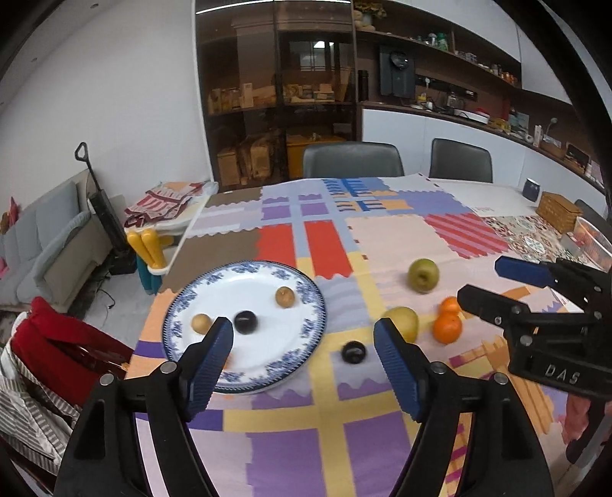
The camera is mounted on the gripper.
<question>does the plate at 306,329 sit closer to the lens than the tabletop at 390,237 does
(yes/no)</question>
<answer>Yes.</answer>
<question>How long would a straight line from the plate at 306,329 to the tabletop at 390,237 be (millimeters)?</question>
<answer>Around 265 millimeters.</answer>
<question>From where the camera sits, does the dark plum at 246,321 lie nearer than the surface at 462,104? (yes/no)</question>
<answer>Yes.</answer>
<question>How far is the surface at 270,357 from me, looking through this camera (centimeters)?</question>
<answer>Around 24.7 centimeters.</answer>
